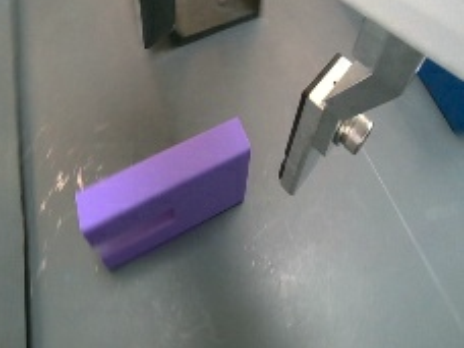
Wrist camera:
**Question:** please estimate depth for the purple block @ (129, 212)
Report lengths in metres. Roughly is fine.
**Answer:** 0.17 m.

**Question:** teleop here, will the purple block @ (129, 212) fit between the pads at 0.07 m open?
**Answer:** Yep.

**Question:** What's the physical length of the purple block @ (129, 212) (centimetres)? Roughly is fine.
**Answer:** 10 cm.

